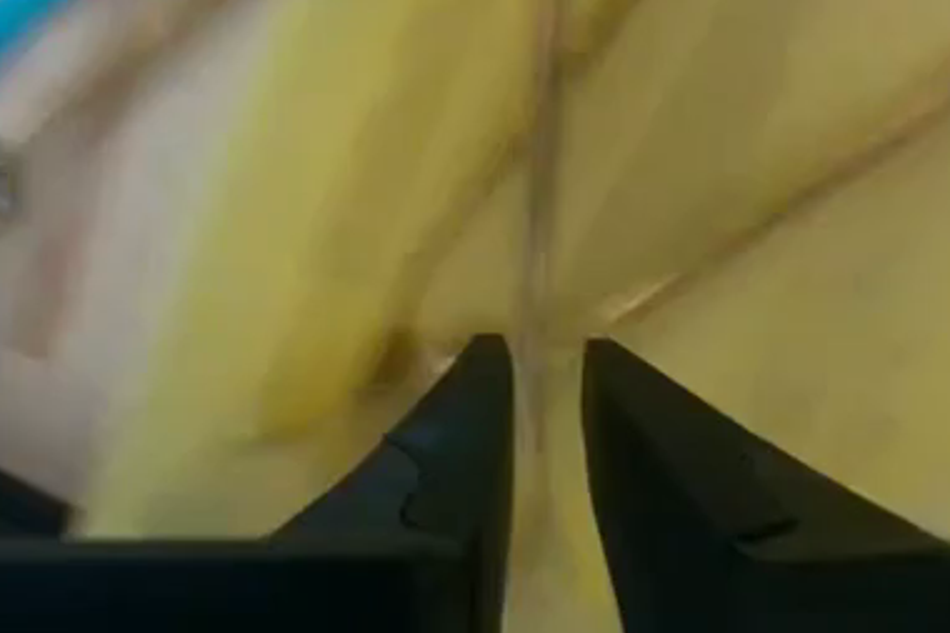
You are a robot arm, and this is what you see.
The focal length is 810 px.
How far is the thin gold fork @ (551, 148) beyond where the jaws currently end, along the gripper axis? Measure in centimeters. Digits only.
9.6

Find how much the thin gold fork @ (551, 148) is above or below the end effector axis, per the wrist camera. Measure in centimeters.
0.7 up

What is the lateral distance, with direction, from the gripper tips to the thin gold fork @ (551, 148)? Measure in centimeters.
0.8 right

